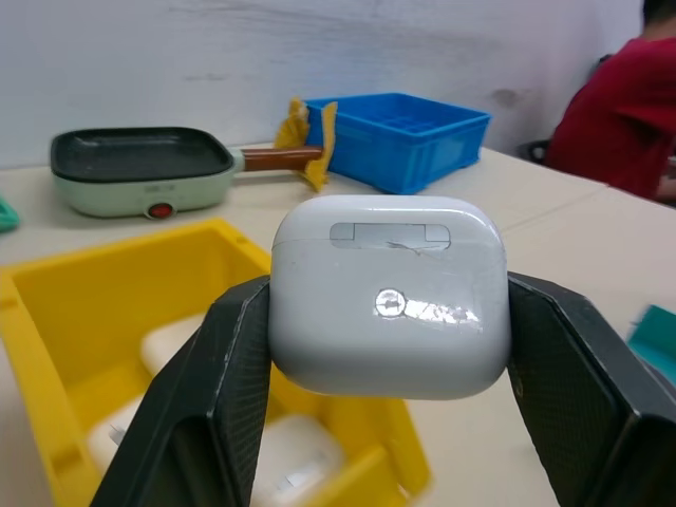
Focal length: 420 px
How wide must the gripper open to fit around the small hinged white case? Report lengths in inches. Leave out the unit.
2.0
